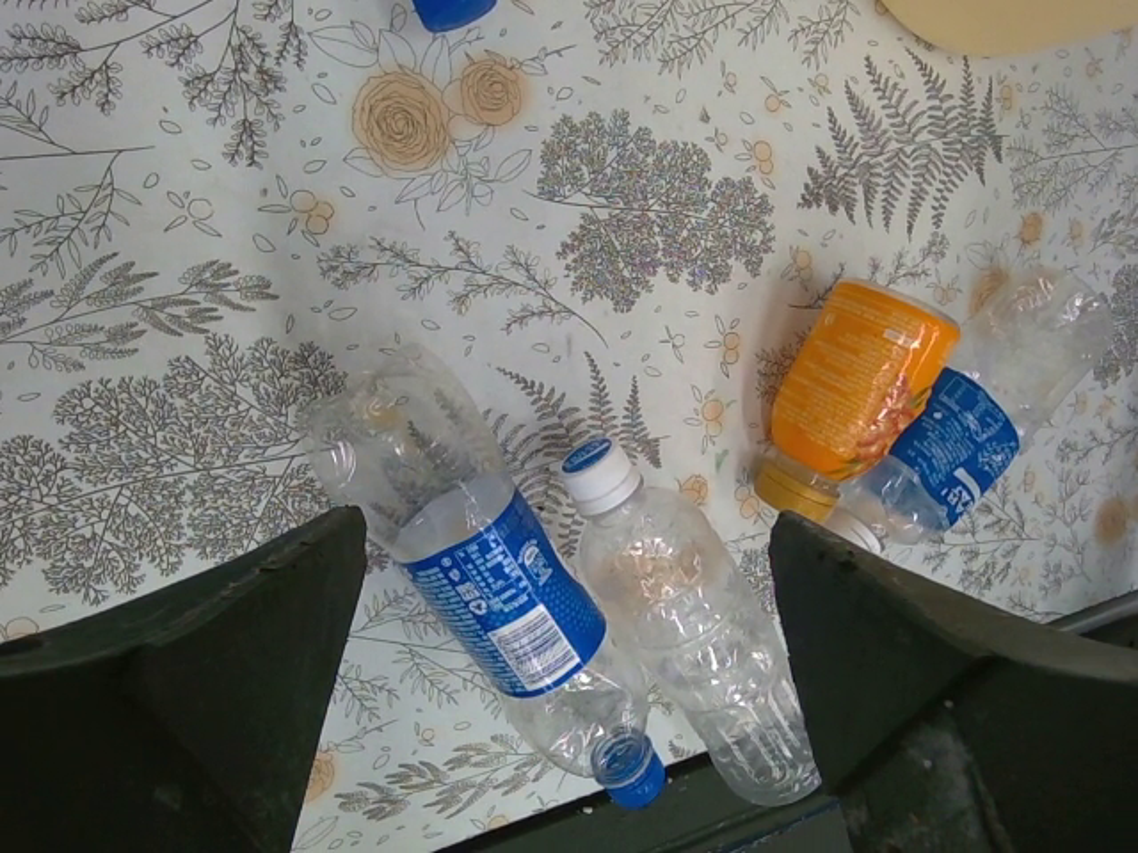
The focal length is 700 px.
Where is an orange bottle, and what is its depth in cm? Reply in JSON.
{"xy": [863, 374], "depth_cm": 31.7}
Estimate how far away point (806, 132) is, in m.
0.355
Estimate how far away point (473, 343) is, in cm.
30.5
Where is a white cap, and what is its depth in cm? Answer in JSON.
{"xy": [598, 471], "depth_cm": 28.8}
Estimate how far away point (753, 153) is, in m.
0.345
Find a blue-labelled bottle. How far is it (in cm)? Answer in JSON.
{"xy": [400, 445], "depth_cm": 29.5}
